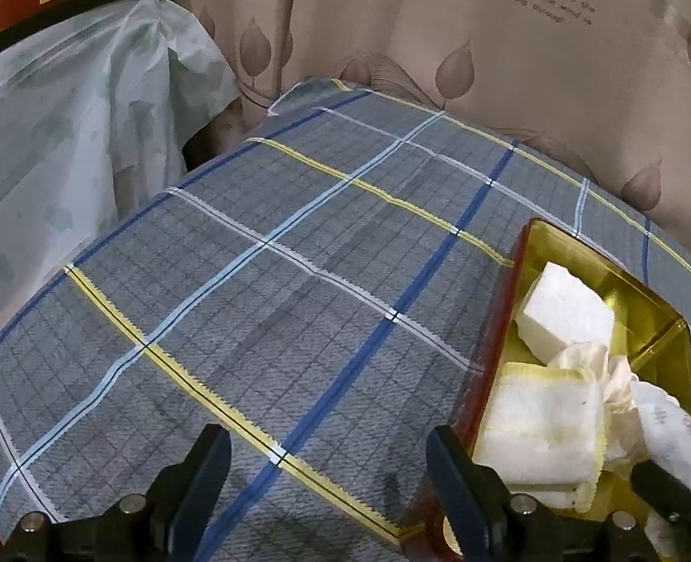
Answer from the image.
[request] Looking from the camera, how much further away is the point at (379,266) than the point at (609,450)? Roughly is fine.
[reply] About 10 centimetres.
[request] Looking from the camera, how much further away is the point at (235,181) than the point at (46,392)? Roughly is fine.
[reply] About 14 centimetres.
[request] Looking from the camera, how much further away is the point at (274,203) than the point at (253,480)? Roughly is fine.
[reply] About 13 centimetres.
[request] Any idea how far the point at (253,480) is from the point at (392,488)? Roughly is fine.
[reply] About 7 centimetres.
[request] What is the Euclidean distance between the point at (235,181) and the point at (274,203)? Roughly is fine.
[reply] About 5 centimetres.
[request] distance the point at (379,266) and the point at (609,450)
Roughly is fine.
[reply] About 19 centimetres.
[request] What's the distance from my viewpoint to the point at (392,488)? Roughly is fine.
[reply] About 16 centimetres.
